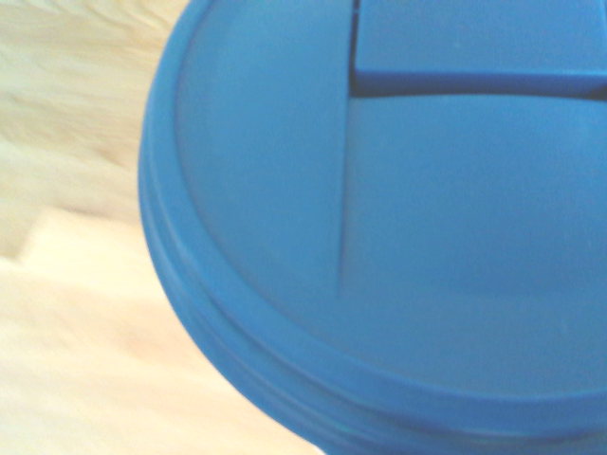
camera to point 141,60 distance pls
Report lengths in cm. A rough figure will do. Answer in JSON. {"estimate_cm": 54}
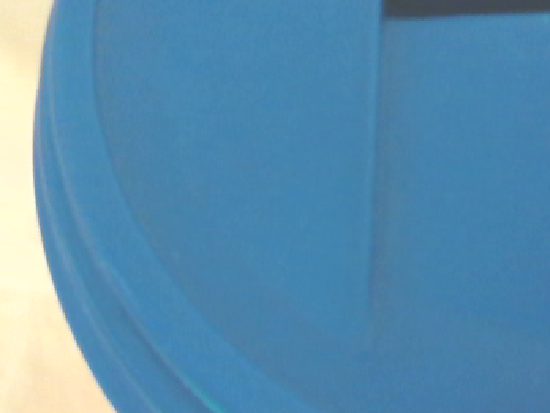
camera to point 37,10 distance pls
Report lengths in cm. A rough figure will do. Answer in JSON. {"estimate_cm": 41}
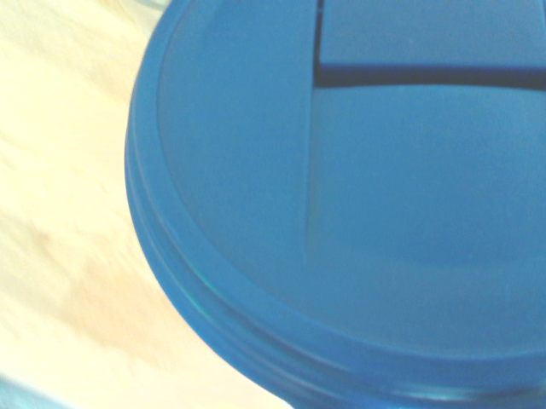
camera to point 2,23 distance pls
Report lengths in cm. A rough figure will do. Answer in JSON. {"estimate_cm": 35}
